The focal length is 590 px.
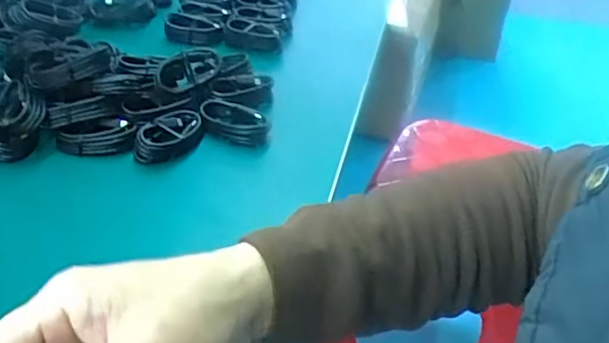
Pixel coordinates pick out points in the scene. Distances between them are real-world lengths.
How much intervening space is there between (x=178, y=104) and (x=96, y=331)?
371mm

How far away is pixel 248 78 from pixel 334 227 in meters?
0.372

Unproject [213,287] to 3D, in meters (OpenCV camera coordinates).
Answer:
(-0.037, 0.047, 0.236)

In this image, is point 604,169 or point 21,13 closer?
point 604,169

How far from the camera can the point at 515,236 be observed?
12.95 inches

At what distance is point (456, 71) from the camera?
7.651 feet

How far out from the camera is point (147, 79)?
0.584 metres

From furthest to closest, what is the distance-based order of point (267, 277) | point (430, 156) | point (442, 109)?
point (442, 109), point (430, 156), point (267, 277)

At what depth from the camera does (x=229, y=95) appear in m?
0.594

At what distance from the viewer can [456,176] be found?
346 millimetres

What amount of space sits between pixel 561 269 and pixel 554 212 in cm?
13.8

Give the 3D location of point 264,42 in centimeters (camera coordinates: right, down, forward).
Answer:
(-4.7, -14.9, 68.5)

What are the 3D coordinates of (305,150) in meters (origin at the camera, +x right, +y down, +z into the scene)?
(0.001, -0.046, 1.305)

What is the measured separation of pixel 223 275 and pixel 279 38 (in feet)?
1.659

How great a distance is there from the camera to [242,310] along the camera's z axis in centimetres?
24.9

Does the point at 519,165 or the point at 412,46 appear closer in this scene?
the point at 519,165

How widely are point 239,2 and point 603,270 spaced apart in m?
0.644

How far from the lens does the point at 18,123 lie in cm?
51.1

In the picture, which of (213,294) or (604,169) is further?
(213,294)

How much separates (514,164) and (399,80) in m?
1.408

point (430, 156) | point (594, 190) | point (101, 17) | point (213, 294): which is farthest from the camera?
point (430, 156)

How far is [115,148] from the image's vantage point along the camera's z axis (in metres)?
0.538

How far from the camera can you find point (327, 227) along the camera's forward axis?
289 mm
